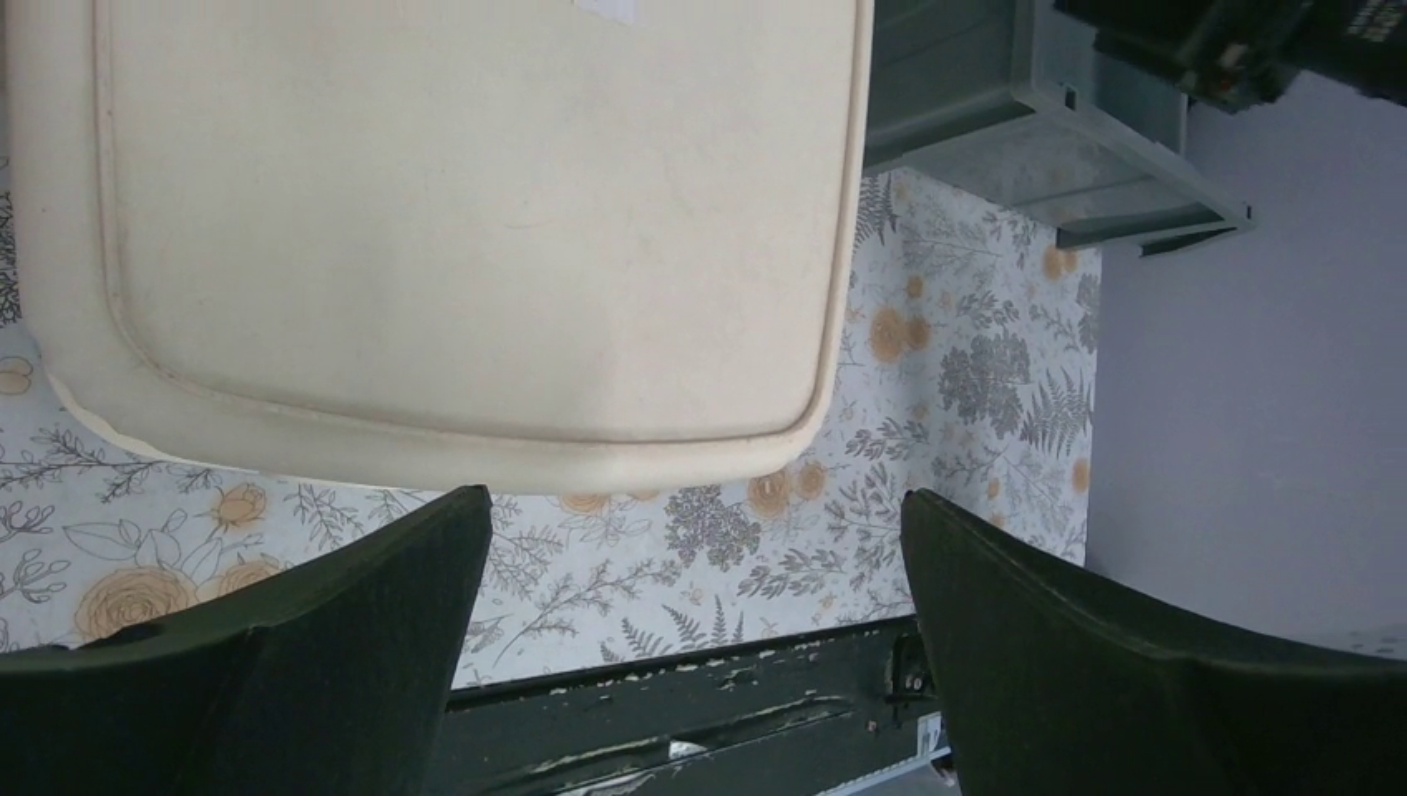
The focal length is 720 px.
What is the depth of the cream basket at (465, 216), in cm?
20.1
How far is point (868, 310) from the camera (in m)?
0.571
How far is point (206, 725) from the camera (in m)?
0.065
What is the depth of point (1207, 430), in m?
0.776
